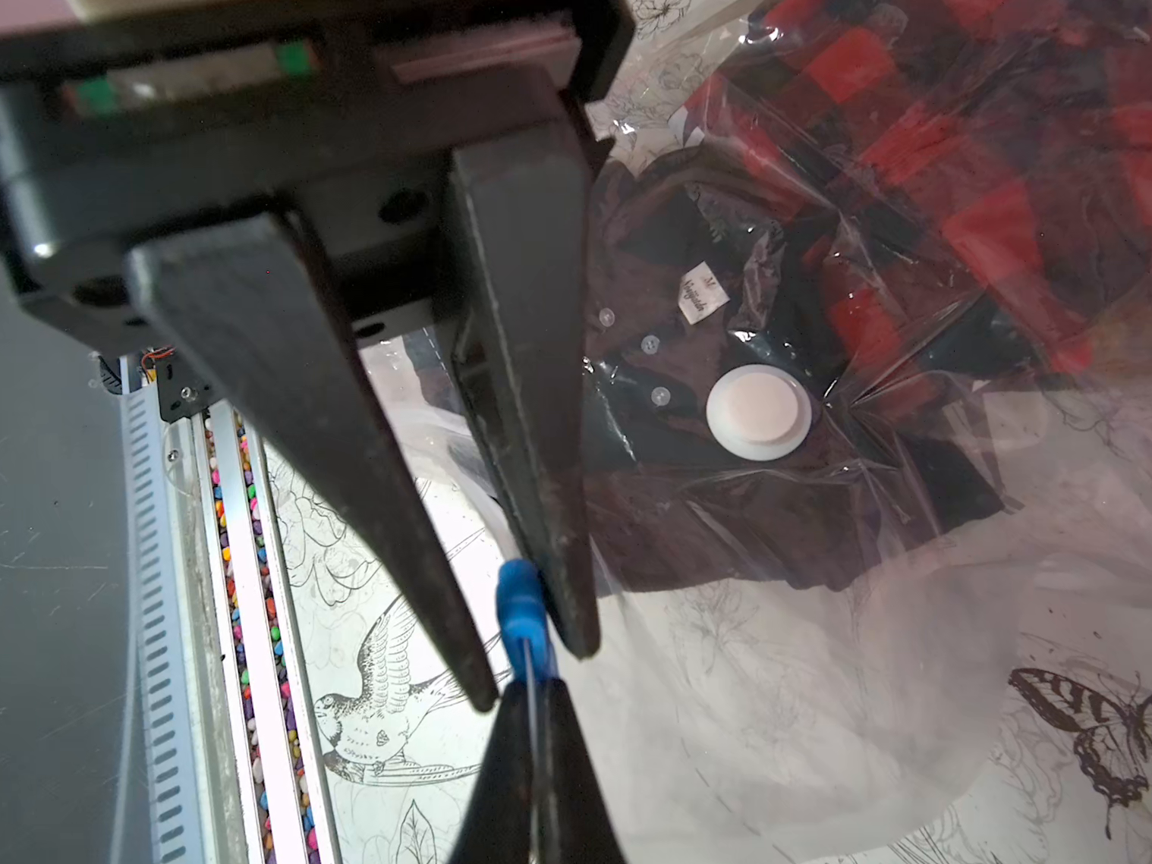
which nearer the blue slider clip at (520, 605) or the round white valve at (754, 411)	blue slider clip
